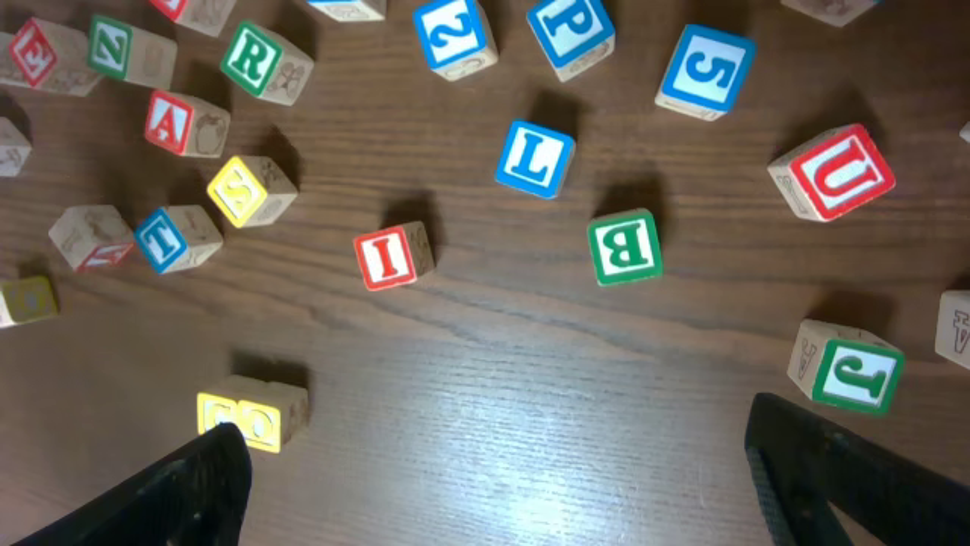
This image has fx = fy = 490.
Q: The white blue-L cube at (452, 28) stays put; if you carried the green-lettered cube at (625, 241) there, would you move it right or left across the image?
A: left
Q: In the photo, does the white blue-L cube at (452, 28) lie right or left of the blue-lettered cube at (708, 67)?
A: left
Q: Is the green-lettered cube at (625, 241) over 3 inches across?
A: nope
